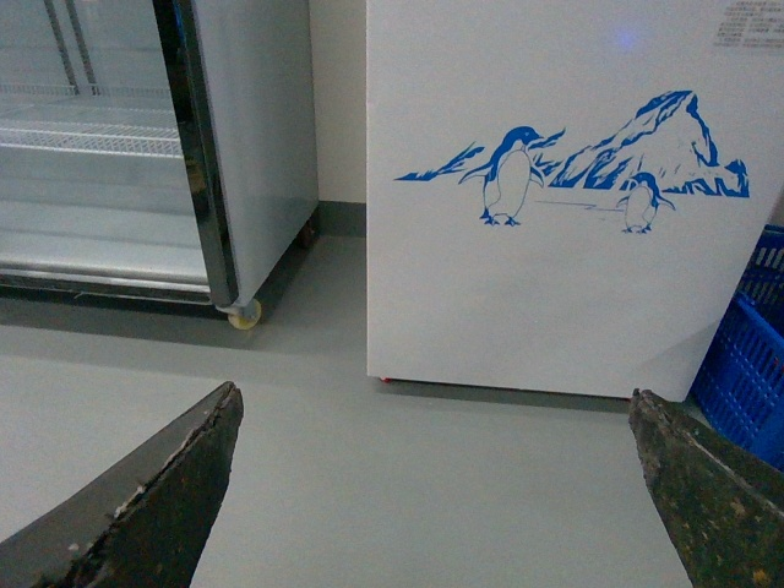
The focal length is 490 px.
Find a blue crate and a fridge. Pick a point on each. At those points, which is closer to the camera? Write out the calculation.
Blue crate: pixel (739, 385), depth ≈ 68.1 cm
Fridge: pixel (576, 177), depth ≈ 57.5 cm
Comparison: 57.5 < 68.1
Answer: fridge
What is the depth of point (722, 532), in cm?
7.5
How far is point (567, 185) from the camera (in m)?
0.582
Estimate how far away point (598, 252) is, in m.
0.622
